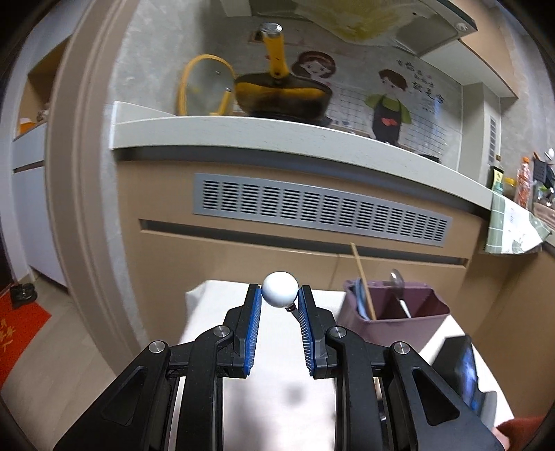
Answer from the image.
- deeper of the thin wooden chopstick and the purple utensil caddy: the thin wooden chopstick
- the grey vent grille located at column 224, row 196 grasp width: 8cm
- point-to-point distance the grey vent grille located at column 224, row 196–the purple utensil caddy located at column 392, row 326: 35cm
